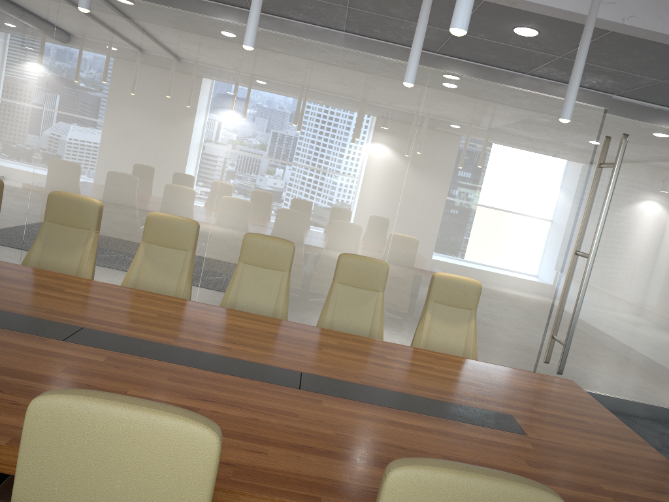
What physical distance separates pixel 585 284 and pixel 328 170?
3111 mm

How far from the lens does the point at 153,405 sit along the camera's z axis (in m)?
1.30

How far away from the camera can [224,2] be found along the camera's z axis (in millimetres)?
6071

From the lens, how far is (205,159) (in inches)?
250

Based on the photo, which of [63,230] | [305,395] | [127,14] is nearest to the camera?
[305,395]

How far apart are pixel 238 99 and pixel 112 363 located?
412 cm

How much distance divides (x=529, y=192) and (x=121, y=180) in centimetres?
452

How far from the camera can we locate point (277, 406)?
270 centimetres

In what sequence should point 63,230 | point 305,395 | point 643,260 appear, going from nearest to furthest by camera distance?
point 305,395
point 63,230
point 643,260

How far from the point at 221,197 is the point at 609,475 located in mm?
4763

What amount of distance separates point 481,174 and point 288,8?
8.82 feet

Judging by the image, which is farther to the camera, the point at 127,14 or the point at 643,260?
the point at 643,260

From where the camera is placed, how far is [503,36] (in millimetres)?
5114

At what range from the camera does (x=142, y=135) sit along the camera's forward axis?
6.31m

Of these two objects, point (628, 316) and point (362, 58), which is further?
point (628, 316)

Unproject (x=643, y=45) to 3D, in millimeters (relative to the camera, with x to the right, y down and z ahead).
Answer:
(2422, -1608, 4535)

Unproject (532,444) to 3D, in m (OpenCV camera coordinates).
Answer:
(1.00, 0.98, 2.93)

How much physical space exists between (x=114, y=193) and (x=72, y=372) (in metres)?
4.18

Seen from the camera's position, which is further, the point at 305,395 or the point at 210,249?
the point at 210,249

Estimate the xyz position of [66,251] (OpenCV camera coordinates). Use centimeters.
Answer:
(-214, 1, 462)

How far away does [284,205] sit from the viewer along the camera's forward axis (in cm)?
644

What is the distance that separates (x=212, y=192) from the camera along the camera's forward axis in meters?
6.40

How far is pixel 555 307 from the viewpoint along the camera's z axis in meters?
6.68
